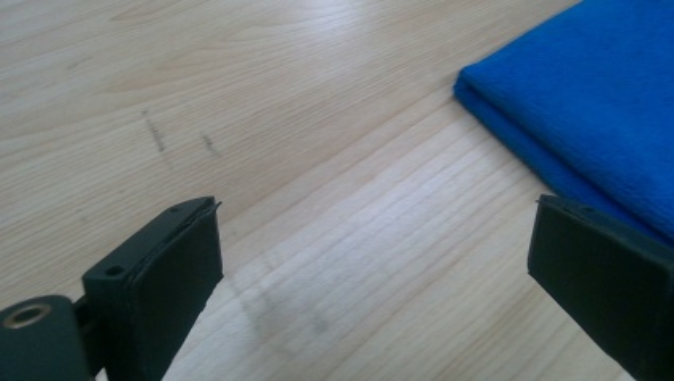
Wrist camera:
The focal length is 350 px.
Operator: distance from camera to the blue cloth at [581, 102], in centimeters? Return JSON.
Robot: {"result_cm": 16.2}
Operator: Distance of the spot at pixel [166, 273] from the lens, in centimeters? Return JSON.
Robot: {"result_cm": 6.8}
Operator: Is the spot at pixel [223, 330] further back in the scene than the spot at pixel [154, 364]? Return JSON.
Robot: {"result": true}
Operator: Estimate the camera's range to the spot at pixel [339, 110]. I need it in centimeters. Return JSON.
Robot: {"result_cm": 18.2}
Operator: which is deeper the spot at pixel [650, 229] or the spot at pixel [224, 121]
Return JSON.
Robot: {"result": "spot at pixel [224, 121]"}
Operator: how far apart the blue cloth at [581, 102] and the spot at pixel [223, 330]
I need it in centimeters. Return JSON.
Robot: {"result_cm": 18.8}
